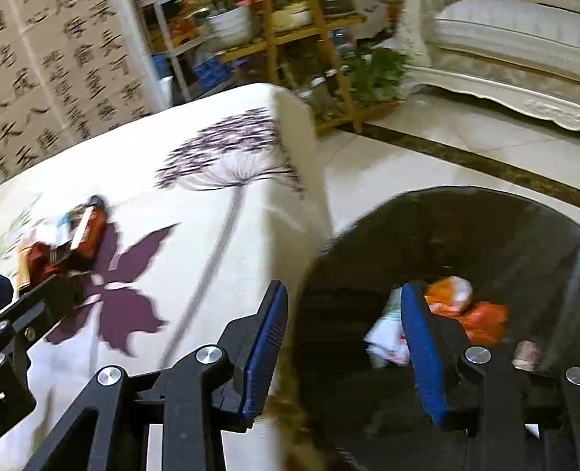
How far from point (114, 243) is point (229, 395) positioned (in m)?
0.210

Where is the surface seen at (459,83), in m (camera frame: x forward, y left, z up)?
(1.232, -0.710, 0.649)

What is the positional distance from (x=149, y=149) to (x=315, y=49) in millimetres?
1087

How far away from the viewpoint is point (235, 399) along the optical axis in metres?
0.074

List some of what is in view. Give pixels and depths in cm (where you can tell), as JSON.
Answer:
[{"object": "black plastic bag", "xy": [539, 236], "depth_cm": 25.2}, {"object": "tiled floor", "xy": [483, 180]}]

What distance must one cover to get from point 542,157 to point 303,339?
1267 millimetres

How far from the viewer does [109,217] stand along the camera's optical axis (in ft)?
0.888

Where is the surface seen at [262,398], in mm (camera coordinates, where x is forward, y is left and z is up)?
(84, 9, -43)

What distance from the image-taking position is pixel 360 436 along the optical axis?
0.184m

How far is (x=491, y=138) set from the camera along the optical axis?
1.154 metres

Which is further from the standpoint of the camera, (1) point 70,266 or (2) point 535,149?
(2) point 535,149

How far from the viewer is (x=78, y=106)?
864 millimetres

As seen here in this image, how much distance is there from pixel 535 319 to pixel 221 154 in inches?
12.20

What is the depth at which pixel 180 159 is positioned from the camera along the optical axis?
0.301m

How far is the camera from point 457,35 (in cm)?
106.9

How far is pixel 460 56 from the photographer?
1150 millimetres

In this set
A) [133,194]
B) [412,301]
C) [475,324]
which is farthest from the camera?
[133,194]

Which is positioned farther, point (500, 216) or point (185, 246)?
point (500, 216)
